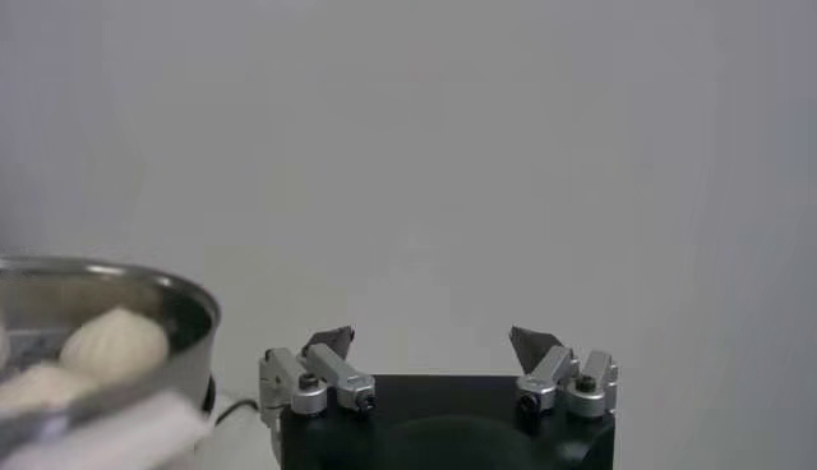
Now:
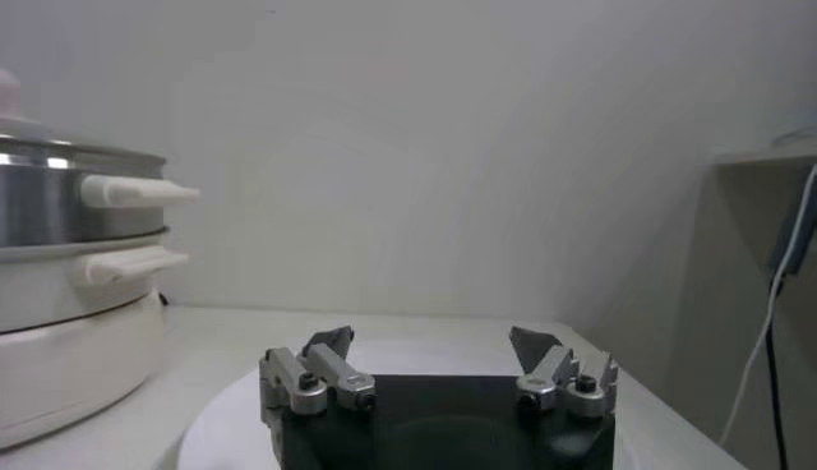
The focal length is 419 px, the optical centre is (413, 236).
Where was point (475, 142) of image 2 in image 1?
[708, 303]
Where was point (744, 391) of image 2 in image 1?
out of view
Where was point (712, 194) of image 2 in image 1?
out of view
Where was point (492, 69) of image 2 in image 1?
[766, 188]
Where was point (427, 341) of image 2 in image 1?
out of view
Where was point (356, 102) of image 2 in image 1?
[517, 215]
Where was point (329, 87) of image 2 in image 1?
[482, 189]
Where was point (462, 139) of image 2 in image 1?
[684, 295]
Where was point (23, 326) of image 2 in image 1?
out of view
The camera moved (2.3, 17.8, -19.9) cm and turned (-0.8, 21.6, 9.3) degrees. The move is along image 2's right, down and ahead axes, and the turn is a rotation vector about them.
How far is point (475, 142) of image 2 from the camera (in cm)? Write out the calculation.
Match in image 1: (708, 303)
Lens distortion: small
Corrected for the turn = (708, 303) rotated by (0.8, -21.6, -9.3) degrees = (519, 258)
Disparity in y = 258 - 142 = 116 px
Pixels from centre = 258 - 236 = 22 px
Depth = (focal length * move down - pixels from centre * move ahead) / disparity = (419 * 17.8 - 22 * (-19.9)) / 116 = (7458.2 - (-437.8)) / 116 = 7896 / 116 = 68.1 cm
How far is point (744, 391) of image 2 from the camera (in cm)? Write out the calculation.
Match in image 1: out of view, so can't triangulate
Depth by eye ~ 76.4 cm
